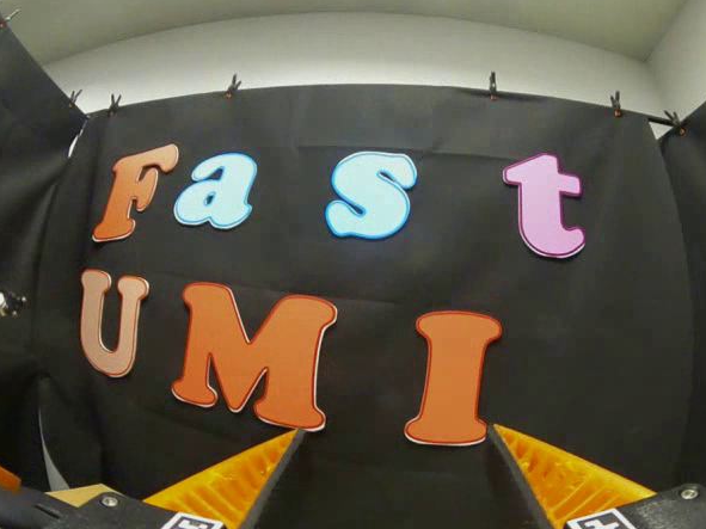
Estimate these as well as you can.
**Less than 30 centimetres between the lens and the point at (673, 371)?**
No.

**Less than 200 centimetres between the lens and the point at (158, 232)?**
Yes.

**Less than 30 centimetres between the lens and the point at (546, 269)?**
No.

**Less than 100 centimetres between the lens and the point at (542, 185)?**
Yes.

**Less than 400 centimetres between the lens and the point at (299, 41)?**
Yes.

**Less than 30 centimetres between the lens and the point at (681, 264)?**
No.

